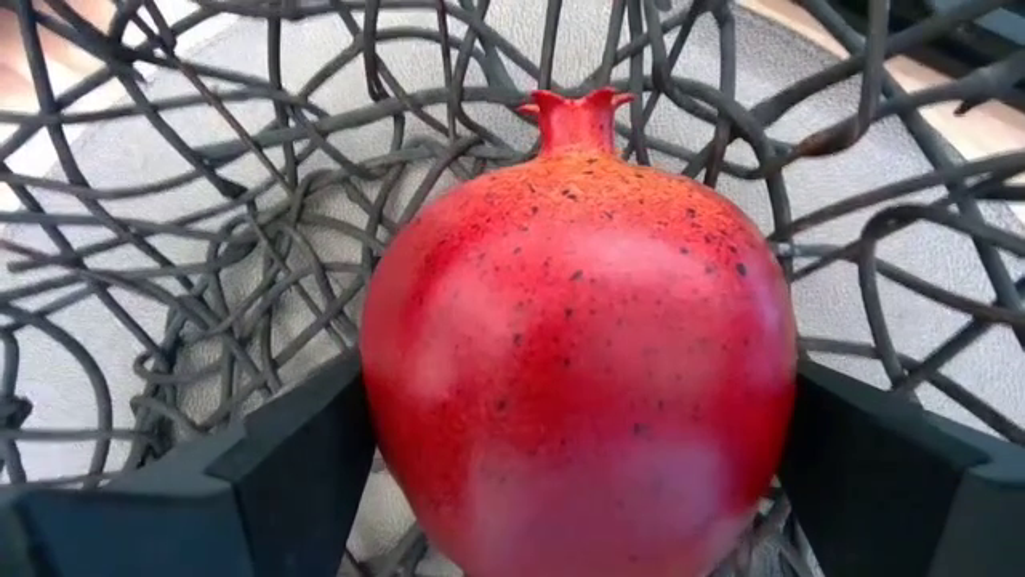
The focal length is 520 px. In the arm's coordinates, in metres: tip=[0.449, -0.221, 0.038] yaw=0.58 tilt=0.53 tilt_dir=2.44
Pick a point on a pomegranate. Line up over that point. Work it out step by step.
Pomegranate: at (580, 372)
Spot straight below the gripper: (562, 372)
Error right in the picture ~ 0.004 m
Error up in the picture ~ 0.001 m
Picture right, in the arm's axes = (cos(yaw), sin(yaw)) = (cos(0.58), sin(0.58)) = (0.836, 0.548)
Picture up, in the arm's axes = (-sin(yaw), cos(yaw)) = (-0.548, 0.836)
Move = error right * picture right + error up * picture up = 0.004 * (0.836, 0.548) + 0.001 * (-0.548, 0.836) = (0.003, 0.003) m
New position = tip + move = (0.449, -0.221) + (0.003, 0.003) = (0.452, -0.218) m
Length of the move = sqrt(0.003**2 + 0.003**2) = 0.004 m
Lined up before the move (within 0.02 m)? 0.004 < 0.02, so yes
